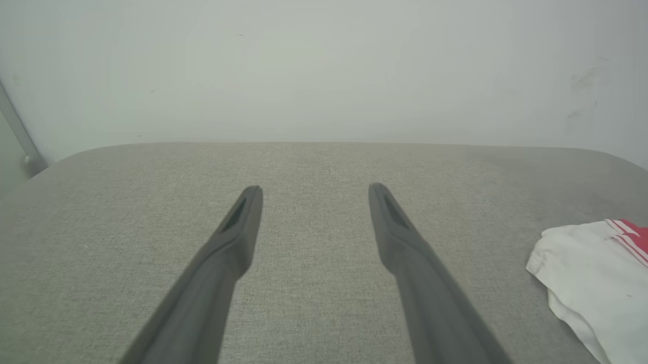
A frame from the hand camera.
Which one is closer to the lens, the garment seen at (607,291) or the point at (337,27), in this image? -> Closer: the garment seen at (607,291)
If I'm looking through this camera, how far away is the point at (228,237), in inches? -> It's 3.0 in away.
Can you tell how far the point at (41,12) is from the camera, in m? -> I'd estimate 0.485 m.
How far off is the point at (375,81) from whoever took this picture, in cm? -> Maybe 60.3 cm.
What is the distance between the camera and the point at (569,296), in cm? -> About 21.6 cm.
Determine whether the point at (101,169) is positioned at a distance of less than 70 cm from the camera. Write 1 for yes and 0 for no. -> 1
